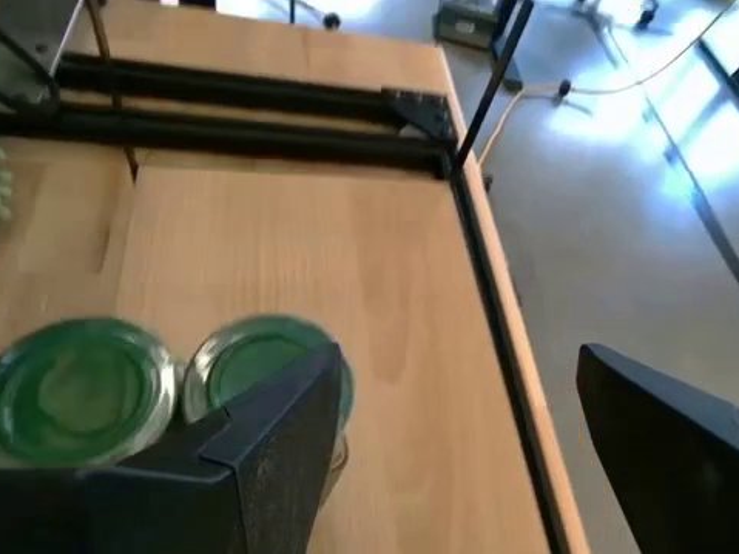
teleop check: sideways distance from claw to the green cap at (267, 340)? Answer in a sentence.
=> The left-right offset of the green cap at (267, 340) with respect to the end effector is 50 mm to the left.
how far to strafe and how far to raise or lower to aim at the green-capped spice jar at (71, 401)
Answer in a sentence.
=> The gripper is lined up with the green-capped spice jar at (71, 401) once it moves 91 mm to the left and 13 mm down.
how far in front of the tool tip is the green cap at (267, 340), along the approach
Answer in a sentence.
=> The axial distance from the jaws to the green cap at (267, 340) is 25 mm.
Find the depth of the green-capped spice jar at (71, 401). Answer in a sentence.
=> Relative to the camera, the green-capped spice jar at (71, 401) sits at a depth of 117 mm.
